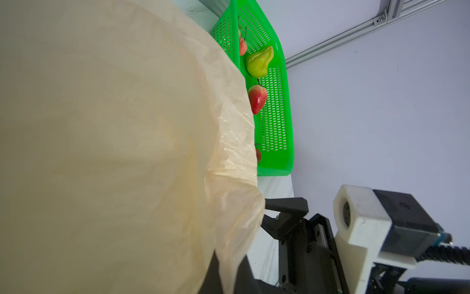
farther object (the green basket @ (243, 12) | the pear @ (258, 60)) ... the pear
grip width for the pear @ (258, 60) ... 77 mm
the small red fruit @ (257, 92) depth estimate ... 450 mm
